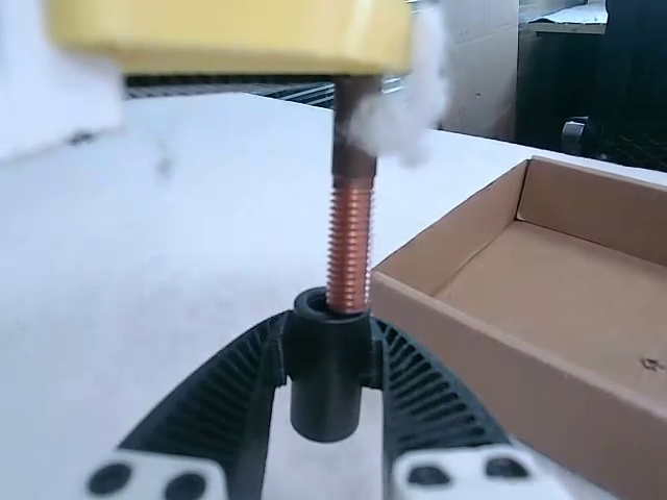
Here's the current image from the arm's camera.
is the box at (469, 366) nearer to camera compared to the black sleeve at (326, 374)
True or false?

False

is pixel (470, 224) nearer to camera compared to pixel (330, 454)
True or false?

False

is pixel (650, 52) nearer to camera compared to pixel (350, 98)
True or false?

False

is pixel (547, 331) nearer to camera compared to pixel (337, 394)
True or false?

False

Compute the depth of pixel (42, 374) in camera coordinates.

8.2 in

How far does the box at (469, 366) sit from pixel (350, 98)?

4.0 in

